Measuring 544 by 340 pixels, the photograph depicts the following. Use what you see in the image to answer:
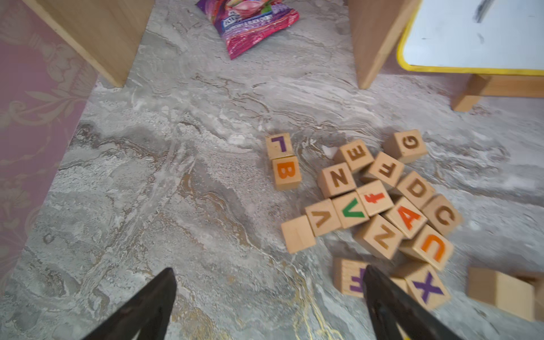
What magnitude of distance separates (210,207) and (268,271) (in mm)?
98

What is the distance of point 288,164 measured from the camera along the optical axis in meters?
0.22

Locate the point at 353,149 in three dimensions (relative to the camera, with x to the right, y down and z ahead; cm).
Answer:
(9.7, -1.9, 22.2)

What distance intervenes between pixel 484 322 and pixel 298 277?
18.4 cm

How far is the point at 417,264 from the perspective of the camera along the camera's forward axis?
0.627 feet

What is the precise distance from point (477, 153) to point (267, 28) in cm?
33.4

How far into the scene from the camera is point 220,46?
0.33 m

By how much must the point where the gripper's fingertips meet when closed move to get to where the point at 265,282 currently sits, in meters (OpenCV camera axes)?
(-0.005, 0.067, 0.114)

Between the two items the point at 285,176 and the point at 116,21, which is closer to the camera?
the point at 285,176

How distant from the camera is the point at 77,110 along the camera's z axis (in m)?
0.35

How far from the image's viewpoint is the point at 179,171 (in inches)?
10.12

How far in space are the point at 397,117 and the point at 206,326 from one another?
335 mm

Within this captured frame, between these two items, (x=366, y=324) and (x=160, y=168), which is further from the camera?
(x=160, y=168)

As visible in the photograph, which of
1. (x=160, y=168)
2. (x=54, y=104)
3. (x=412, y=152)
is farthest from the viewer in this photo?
(x=54, y=104)

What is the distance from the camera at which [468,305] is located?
0.19 m

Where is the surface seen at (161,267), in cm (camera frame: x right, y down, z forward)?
(-12.5, 10.8, 22.0)

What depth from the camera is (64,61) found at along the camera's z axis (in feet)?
1.06

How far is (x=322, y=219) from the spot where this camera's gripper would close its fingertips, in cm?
11.7

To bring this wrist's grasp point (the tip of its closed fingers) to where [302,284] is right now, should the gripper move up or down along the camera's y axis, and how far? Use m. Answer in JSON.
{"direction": "down", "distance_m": 0.068}

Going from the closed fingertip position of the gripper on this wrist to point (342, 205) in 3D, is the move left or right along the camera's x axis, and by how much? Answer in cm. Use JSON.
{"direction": "right", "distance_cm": 7.7}

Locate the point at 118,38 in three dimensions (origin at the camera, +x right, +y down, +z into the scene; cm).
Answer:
(-23.5, -18.8, 29.6)

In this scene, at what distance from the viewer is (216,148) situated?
0.27 metres

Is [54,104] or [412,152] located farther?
[54,104]

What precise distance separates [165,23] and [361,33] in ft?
1.13

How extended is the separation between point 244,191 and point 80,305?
0.21 m

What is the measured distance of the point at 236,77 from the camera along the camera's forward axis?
30.4 cm

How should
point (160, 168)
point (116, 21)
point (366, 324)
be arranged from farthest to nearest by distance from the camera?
point (116, 21), point (160, 168), point (366, 324)
